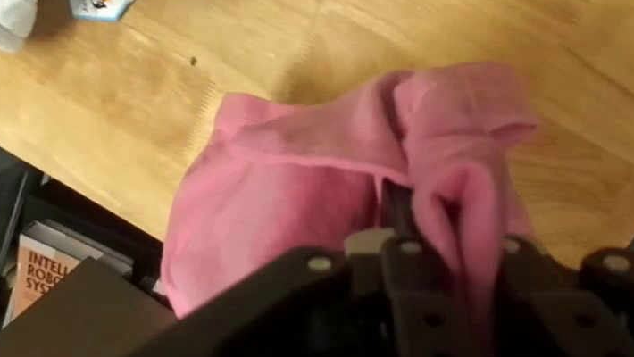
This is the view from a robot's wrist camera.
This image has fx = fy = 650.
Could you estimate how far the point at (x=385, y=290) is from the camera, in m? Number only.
0.115

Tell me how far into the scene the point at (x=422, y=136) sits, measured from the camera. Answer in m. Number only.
0.154

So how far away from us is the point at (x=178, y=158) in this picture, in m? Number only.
0.469

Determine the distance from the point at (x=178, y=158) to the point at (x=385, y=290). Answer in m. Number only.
0.373

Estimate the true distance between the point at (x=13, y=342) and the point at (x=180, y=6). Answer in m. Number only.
0.595

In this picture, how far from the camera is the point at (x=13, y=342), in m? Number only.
0.831

